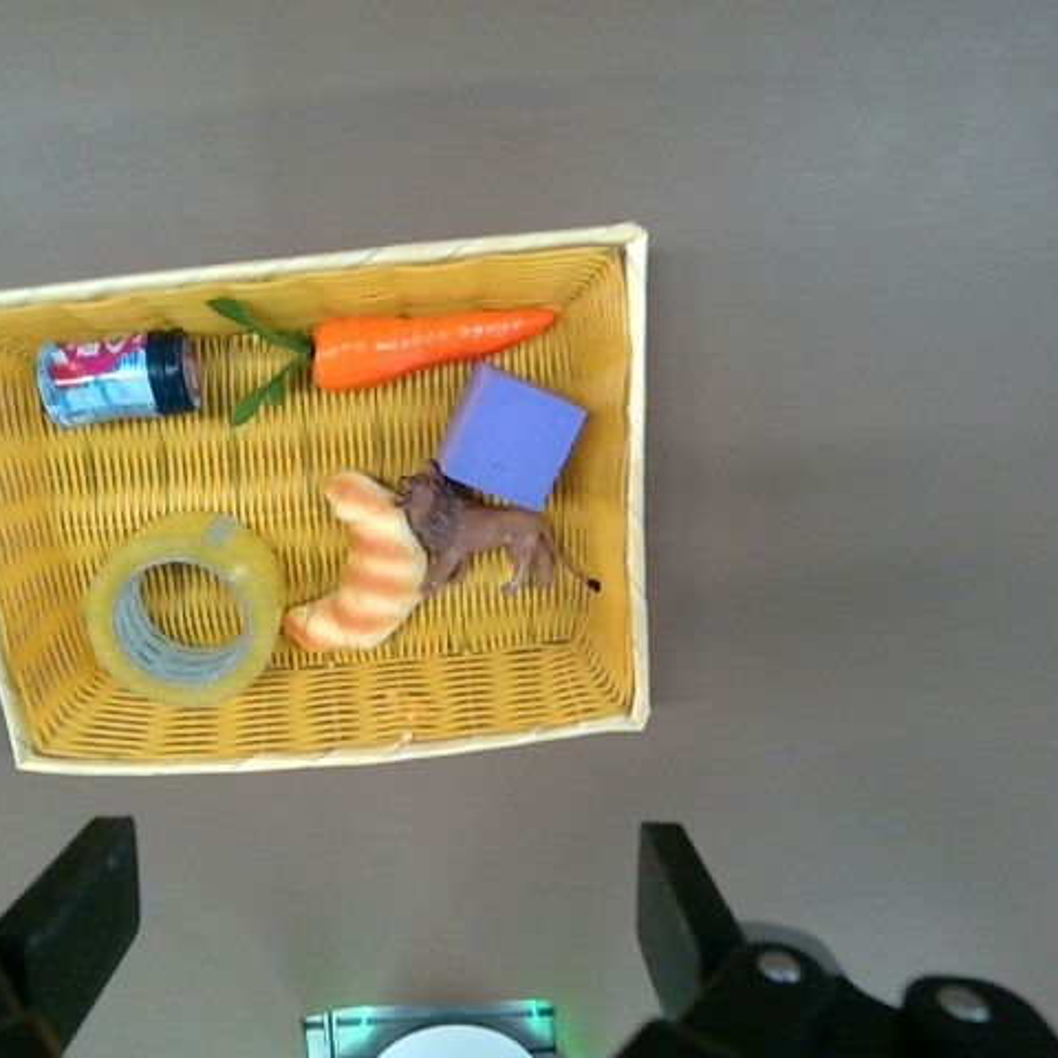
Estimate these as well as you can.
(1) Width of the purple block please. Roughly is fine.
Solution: around 7 cm
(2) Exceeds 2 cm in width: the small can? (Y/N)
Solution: Y
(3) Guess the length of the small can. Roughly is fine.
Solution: around 8 cm
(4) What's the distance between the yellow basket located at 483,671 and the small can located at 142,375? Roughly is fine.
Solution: around 27 cm
